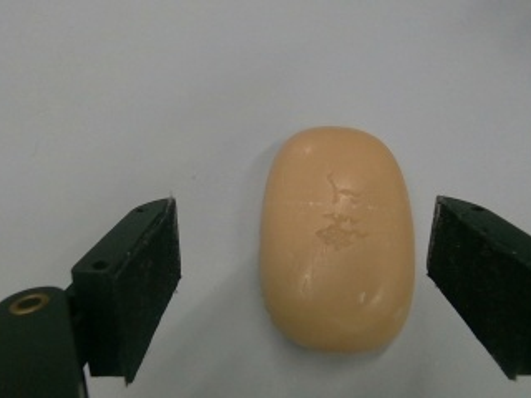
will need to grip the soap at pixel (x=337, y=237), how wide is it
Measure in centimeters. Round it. Looks like 6 centimeters.
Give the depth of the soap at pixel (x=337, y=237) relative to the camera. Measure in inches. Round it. Roughly 5 inches.
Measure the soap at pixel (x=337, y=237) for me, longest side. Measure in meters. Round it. 0.09 meters end to end.
